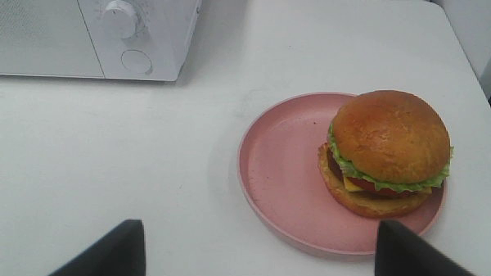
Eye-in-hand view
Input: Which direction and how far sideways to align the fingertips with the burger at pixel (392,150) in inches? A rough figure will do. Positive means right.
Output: +5
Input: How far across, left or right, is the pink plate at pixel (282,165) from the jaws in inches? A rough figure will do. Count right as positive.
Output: +1
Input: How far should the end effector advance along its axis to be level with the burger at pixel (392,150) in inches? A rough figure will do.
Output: 9
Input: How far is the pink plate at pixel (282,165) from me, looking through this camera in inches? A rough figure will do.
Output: 18
